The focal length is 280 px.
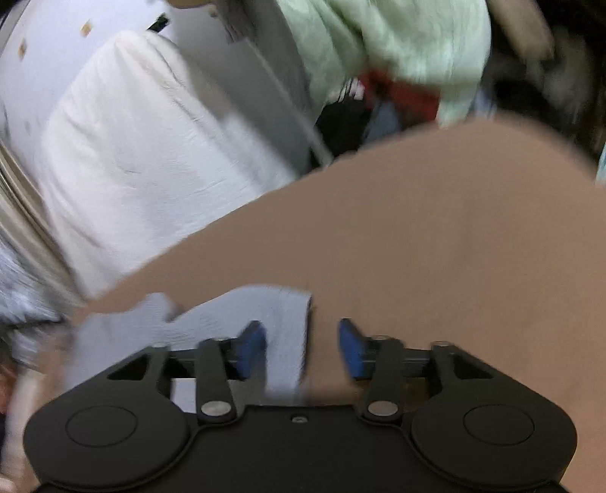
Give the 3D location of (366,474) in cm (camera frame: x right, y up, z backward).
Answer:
(1.2, -3.7, -3.8)

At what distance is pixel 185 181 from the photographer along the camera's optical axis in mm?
564

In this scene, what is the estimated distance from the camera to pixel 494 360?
96mm

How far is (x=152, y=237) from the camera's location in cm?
62.1

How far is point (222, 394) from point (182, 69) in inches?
26.15

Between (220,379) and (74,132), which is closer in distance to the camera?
(220,379)

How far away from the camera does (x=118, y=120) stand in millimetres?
504

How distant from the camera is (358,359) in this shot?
0.310 ft

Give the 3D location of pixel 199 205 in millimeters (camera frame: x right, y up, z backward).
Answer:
(-211, 125, -588)

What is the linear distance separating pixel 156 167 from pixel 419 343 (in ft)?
2.026

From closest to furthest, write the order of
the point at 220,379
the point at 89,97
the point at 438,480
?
the point at 438,480 < the point at 220,379 < the point at 89,97

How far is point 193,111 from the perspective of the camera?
0.505m

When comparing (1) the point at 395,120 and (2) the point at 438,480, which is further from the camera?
(1) the point at 395,120

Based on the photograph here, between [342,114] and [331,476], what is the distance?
2.540ft

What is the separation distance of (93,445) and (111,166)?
2.334 feet

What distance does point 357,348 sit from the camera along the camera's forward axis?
98 millimetres

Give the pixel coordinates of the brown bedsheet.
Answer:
(435, 246)

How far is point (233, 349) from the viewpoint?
9.6 cm
